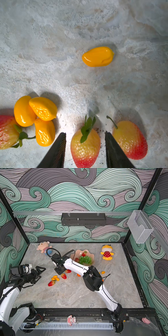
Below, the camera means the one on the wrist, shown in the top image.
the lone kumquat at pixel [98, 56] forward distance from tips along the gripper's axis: 56 millimetres
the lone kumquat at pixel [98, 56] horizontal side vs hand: right
